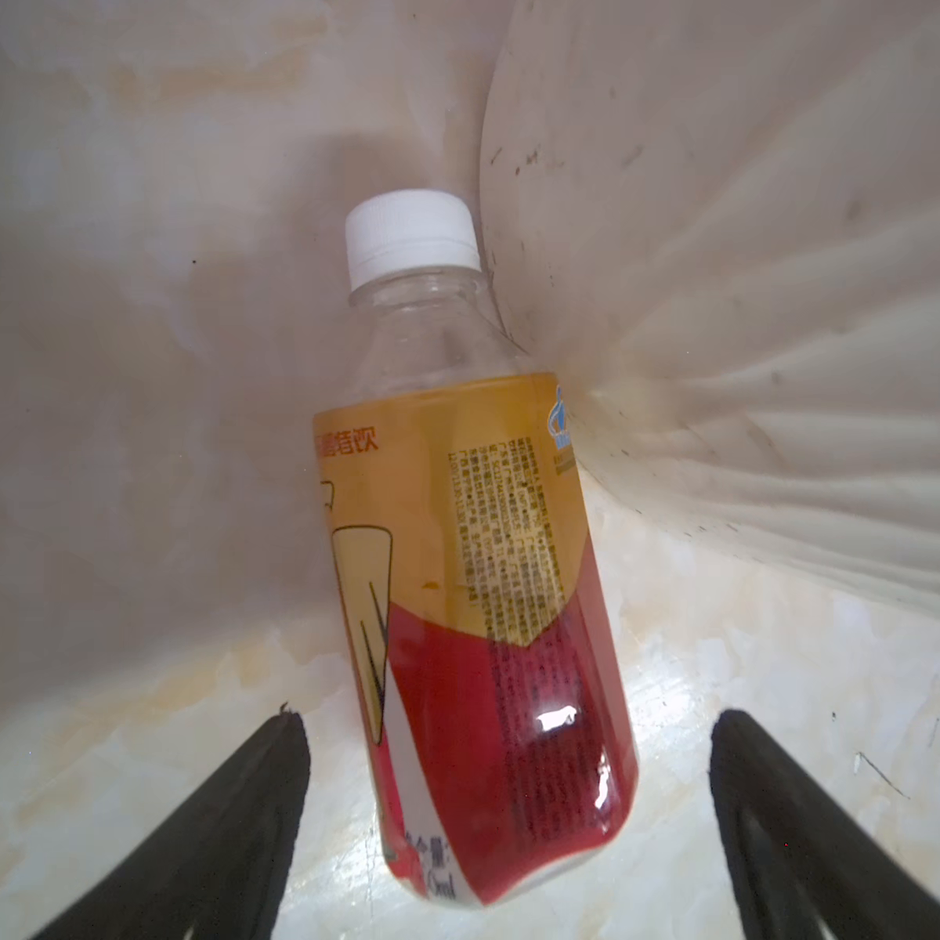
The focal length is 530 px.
Prompt: need the TCP aimed at the orange-red labelled bottle seen at <458, 571>, camera frame up or down? Use a full sentence.
Response: To be aimed dead at the orange-red labelled bottle seen at <458, 571>, I should move in my camera view up.

Prompt: What depth does the camera see the orange-red labelled bottle seen at <458, 571> at? No need to be exact. Use a full sentence.
Response: From the look of it, the orange-red labelled bottle seen at <458, 571> is 4 inches from the camera.

